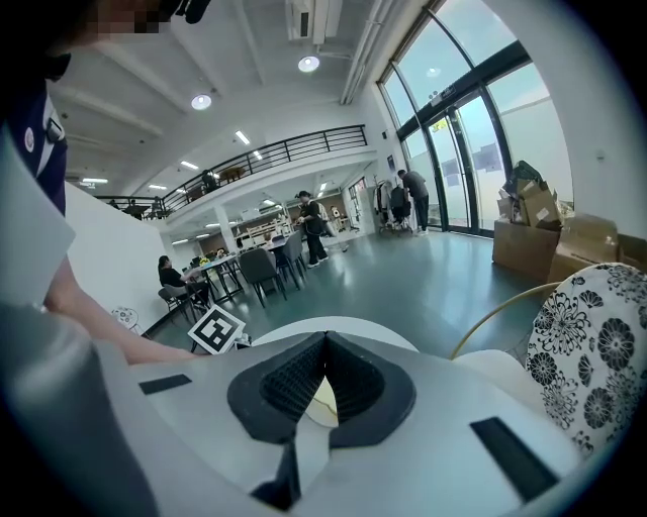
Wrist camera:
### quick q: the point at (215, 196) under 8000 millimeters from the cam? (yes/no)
Yes

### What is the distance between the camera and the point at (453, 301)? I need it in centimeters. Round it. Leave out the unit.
117

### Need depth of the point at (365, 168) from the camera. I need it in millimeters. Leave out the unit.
5181

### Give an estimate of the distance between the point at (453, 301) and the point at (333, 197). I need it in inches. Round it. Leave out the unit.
256

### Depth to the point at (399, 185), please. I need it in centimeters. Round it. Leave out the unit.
332

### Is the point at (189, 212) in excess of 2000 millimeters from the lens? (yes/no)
Yes

